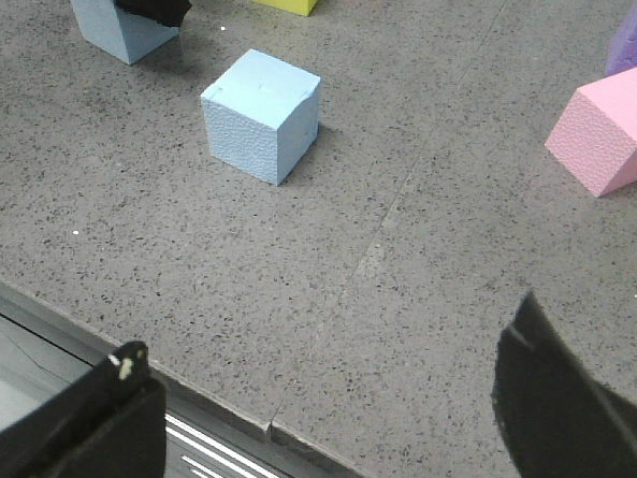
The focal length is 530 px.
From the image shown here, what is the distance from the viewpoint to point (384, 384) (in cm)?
31.2

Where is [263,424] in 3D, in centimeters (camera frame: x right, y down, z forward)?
(-3.0, 10.3, 29.5)

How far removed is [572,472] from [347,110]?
38.2 cm

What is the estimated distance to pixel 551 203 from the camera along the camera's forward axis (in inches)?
15.62

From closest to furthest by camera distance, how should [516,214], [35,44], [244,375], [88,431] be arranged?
1. [88,431]
2. [244,375]
3. [516,214]
4. [35,44]

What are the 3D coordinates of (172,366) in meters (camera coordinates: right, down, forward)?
(-0.085, 0.074, 0.310)

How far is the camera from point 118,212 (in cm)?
36.7

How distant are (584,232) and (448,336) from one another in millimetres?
139

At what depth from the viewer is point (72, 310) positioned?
32.5cm

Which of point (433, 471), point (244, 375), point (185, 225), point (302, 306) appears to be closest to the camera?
point (433, 471)

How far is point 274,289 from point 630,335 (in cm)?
22.8

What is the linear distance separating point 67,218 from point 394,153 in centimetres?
24.3

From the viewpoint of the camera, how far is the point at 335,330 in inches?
12.95

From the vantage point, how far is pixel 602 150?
1.255ft

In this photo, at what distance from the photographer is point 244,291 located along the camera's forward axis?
0.34m

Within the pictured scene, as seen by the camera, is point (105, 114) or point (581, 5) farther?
point (581, 5)

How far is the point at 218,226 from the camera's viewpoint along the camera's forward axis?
1.202 feet

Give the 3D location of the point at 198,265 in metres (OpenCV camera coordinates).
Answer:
(-0.079, 0.018, 0.348)

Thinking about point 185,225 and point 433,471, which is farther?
point 185,225

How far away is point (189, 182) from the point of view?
38.6 cm

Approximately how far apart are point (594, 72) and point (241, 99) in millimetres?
338

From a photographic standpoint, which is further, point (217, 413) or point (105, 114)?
point (105, 114)

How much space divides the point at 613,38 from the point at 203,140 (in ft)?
1.32
